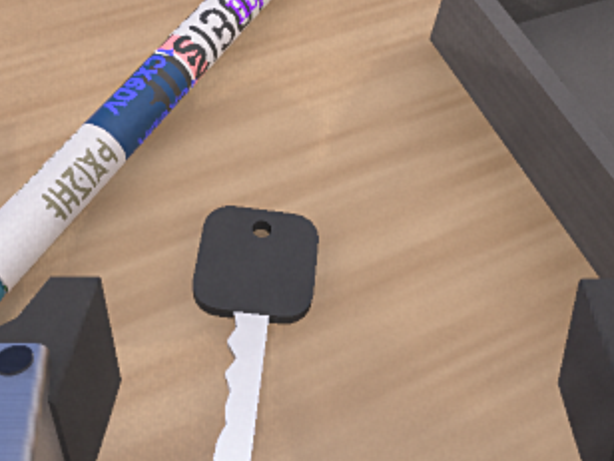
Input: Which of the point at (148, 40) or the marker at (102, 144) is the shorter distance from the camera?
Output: Out of the point at (148, 40) and the marker at (102, 144), closest to the camera is the marker at (102, 144).
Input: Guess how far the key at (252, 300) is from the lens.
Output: The z-distance from the camera to the key at (252, 300) is 16.1 centimeters.
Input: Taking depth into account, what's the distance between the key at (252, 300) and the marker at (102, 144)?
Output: The Euclidean distance from the key at (252, 300) to the marker at (102, 144) measures 4.4 centimeters.
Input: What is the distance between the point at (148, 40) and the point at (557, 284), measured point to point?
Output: Measured point to point, the point at (148, 40) and the point at (557, 284) are 11.0 centimeters apart.
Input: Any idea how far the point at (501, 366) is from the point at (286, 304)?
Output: Measured in 3D, the distance from the point at (501, 366) to the point at (286, 304) is 4.4 centimeters.
